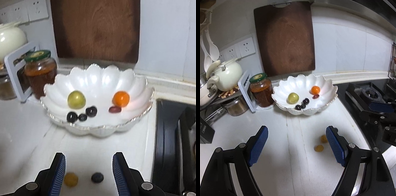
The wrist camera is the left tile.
Check whether the green fruit at <76, 99> measures more than 3 cm from side to side.

Yes.

What distance is there between the orange fruit at <121, 98> and the yellow fruit at <71, 179>?

I get 23.7 cm.

how far away is the green fruit at <76, 99> from the bowl at <97, 82>

Around 12.4 cm.

The dark grape at <97, 177> — depth?

About 25.9 cm.

